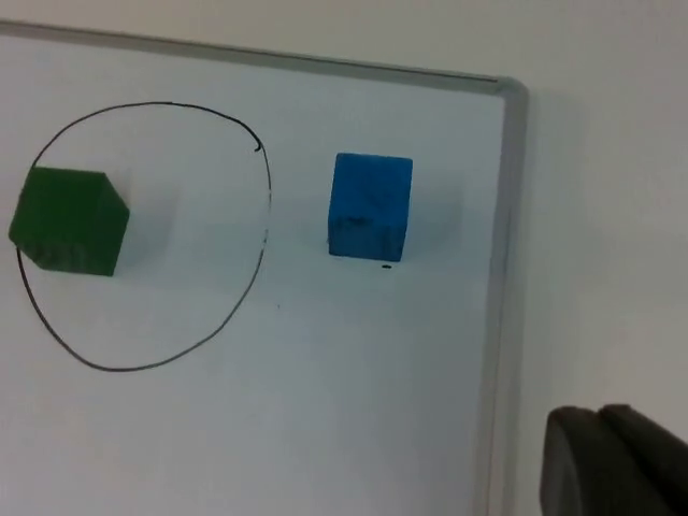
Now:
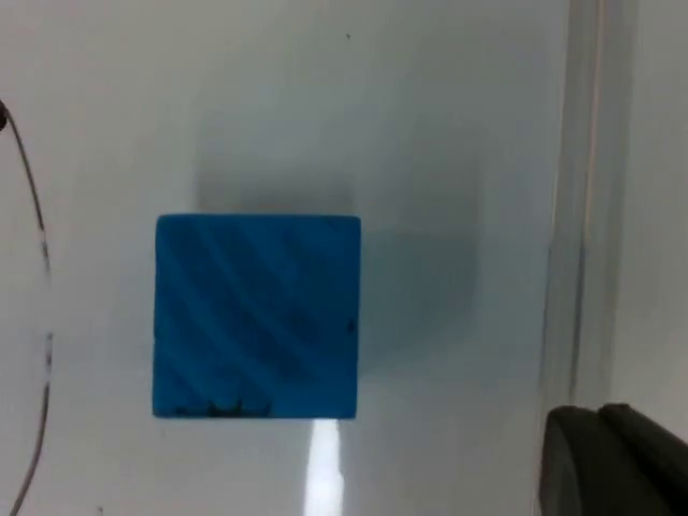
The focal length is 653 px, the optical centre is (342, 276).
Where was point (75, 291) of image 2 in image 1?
[280, 214]
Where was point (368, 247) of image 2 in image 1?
[412, 208]
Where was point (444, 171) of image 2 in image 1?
[449, 181]
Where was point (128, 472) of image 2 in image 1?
[293, 290]
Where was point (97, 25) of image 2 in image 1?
[305, 118]
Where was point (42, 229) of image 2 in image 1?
[270, 189]
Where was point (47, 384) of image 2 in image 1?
[263, 249]
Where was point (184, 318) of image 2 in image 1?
[344, 186]
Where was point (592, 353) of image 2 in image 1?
[515, 261]
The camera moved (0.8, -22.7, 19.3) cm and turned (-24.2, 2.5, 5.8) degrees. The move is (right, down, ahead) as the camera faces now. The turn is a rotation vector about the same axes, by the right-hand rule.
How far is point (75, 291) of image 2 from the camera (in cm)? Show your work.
Same point in image 1: (280, 214)
Lens distortion: small
Corrected for the turn = (280, 214) rotated by (24.2, -2.5, -5.8) degrees = (217, -86)
Shift in y = -86 - 291 = -377 px
Pixels from centre = -86 - 276 = -362 px
Depth = (focal length * move down - pixels from centre * move ahead) / shift = (653 * (-22.7) - (-362) * 19.3) / (-377) = (-14823.1 - (-6986.6)) / (-377) = -7836.5 / (-377) = 20.8 cm
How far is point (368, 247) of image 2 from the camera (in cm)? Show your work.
Same point in image 1: (412, 208)
Lens distortion: small
Corrected for the turn = (412, 208) rotated by (24.2, -2.5, -5.8) degrees = (367, -109)
Shift in y = -109 - 247 = -356 px
Pixels from centre = -109 - 276 = -385 px
Depth = (focal length * move down - pixels from centre * move ahead) / shift = (653 * (-22.7) - (-385) * 19.3) / (-356) = (-14823.1 - (-7430.5)) / (-356) = -7392.6 / (-356) = 20.8 cm
